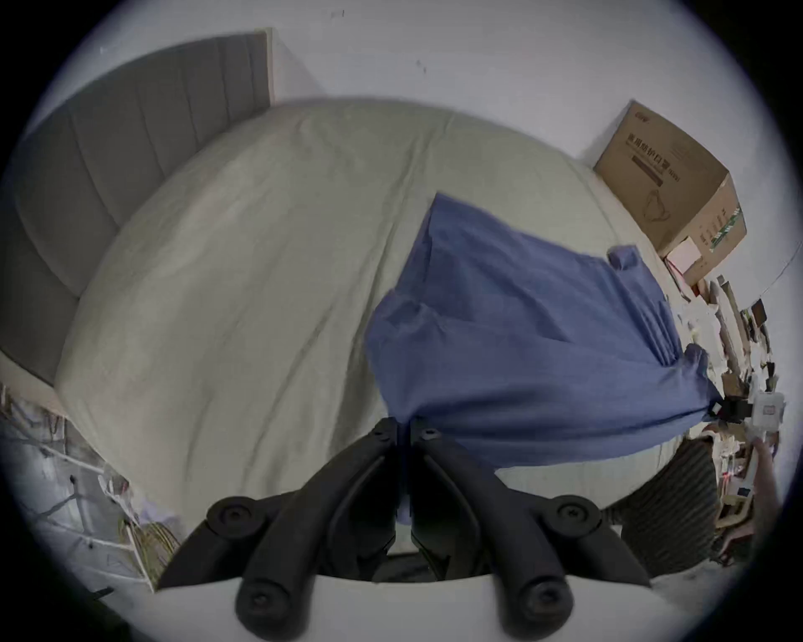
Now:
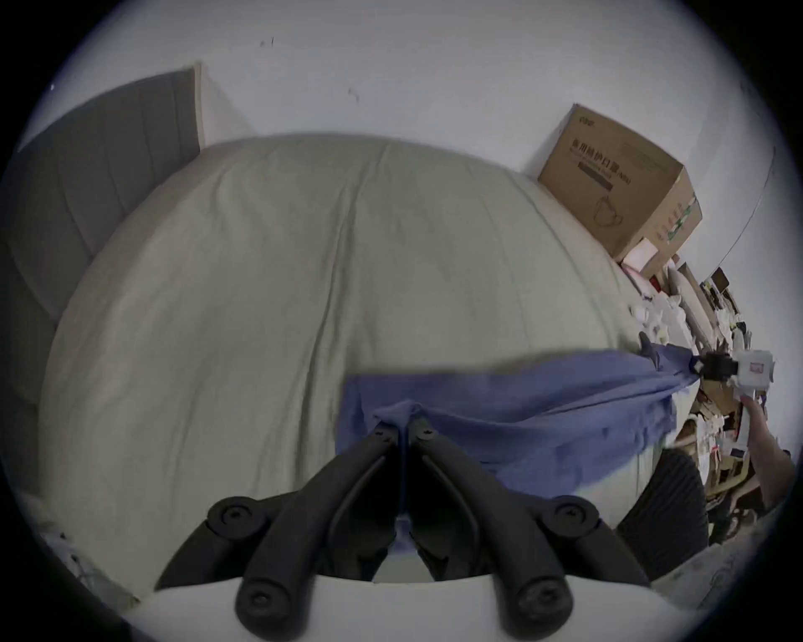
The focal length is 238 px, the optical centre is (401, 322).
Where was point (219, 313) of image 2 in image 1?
[308, 208]
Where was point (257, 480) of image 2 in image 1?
[321, 329]
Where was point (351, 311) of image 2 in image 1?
[423, 219]
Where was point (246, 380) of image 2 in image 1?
[329, 253]
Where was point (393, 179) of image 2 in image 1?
[459, 140]
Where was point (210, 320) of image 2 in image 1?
[299, 212]
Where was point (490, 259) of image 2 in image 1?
[541, 212]
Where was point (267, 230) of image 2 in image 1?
[350, 160]
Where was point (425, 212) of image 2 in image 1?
[487, 168]
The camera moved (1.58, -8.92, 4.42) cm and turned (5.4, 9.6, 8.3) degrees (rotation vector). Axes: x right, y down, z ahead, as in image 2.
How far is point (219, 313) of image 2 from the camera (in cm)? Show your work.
Match in image 1: (308, 208)
Lens distortion: too large to triangulate
Depth by eye ≈ 20.8 cm
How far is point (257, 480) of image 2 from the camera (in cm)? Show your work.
Match in image 1: (321, 329)
Lens distortion: too large to triangulate
Depth by eye ≈ 13.8 cm
